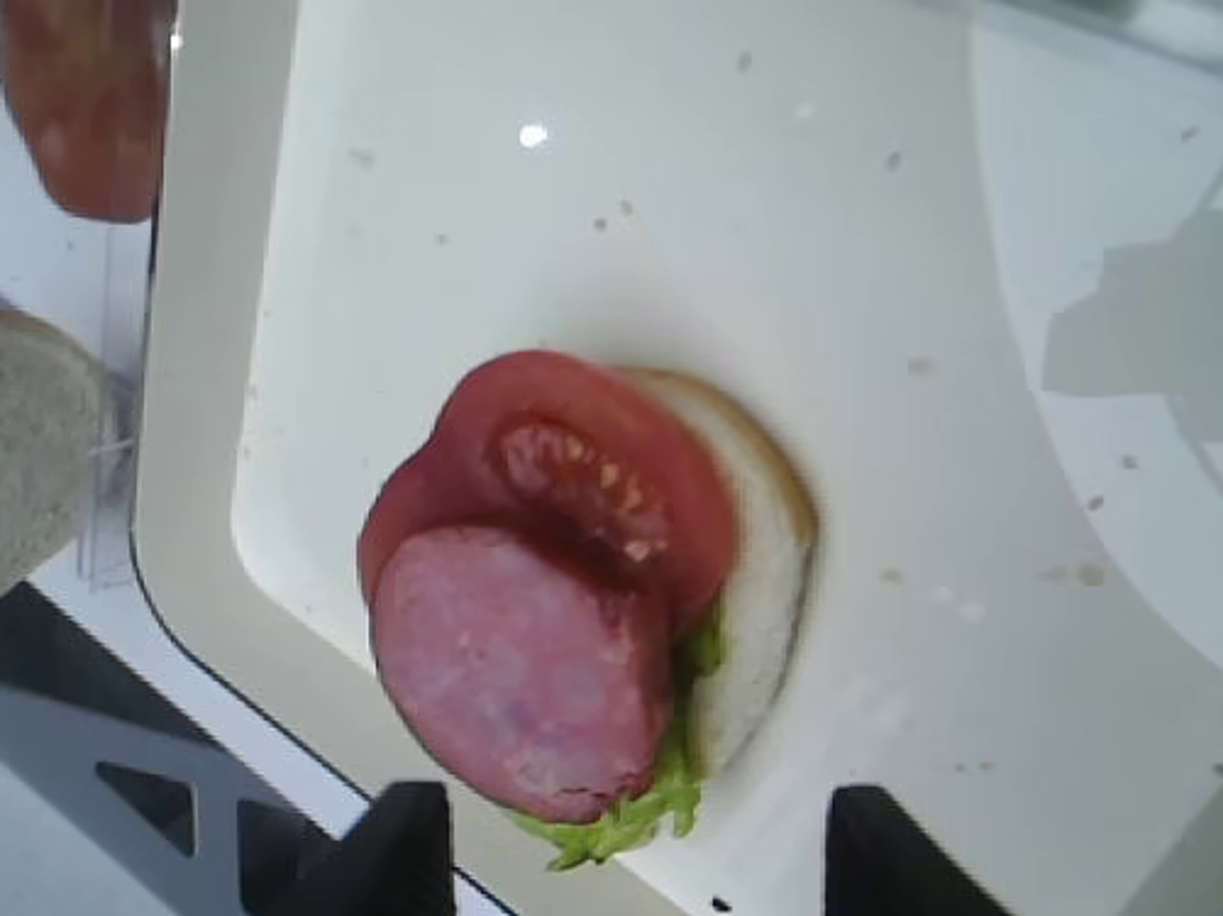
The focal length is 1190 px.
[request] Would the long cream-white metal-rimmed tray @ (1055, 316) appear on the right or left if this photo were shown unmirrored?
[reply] right
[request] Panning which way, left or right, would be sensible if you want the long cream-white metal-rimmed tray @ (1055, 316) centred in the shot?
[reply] right
